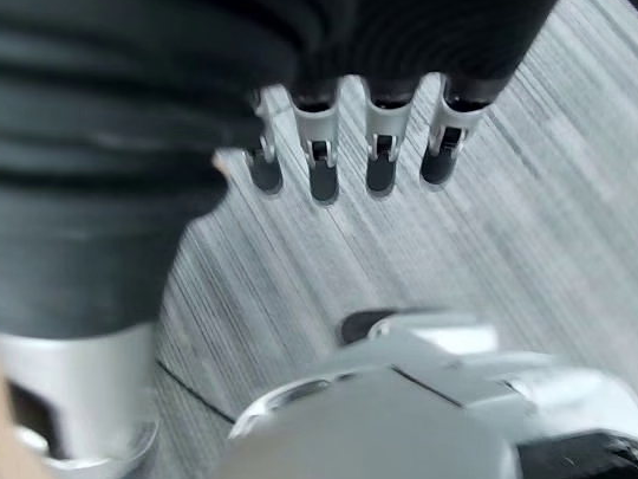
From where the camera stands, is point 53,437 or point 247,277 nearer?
point 53,437

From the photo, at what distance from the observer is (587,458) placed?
0.10 metres

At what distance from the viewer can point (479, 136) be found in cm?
61.9

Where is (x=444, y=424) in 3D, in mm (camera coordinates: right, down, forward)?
(41, 61, 120)

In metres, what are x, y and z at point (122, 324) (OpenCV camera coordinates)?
(-0.032, 0.014, 0.059)

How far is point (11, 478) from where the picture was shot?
0.48m

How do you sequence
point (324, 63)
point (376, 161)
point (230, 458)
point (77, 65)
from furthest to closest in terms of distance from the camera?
point (376, 161)
point (230, 458)
point (324, 63)
point (77, 65)

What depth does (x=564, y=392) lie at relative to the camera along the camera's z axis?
18.3 centimetres

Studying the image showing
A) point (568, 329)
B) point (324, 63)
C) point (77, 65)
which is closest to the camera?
point (77, 65)

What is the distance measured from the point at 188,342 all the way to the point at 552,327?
547 mm

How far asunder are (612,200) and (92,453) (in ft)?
2.33

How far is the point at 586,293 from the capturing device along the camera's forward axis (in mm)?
550

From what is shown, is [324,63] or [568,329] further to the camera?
[568,329]

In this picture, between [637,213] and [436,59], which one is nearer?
[436,59]

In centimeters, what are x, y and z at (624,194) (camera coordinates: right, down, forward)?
(46.0, -6.6, 58.1)

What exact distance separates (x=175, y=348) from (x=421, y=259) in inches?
16.14

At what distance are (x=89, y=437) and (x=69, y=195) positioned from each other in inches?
2.51

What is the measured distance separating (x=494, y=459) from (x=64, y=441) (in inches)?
4.34

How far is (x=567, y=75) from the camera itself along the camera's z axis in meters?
0.63

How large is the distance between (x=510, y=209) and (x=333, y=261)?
0.28 m

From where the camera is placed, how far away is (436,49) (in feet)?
0.22

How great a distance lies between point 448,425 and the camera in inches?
4.67

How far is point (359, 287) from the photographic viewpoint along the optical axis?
0.57m
